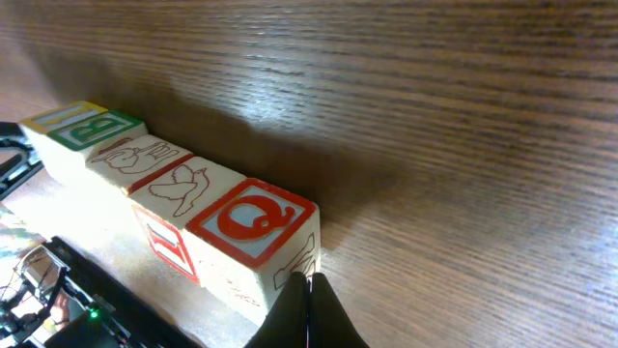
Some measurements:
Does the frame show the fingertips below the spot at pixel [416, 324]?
no
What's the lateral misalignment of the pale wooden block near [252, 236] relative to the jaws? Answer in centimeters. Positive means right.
-1.5
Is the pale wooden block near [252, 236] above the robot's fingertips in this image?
yes
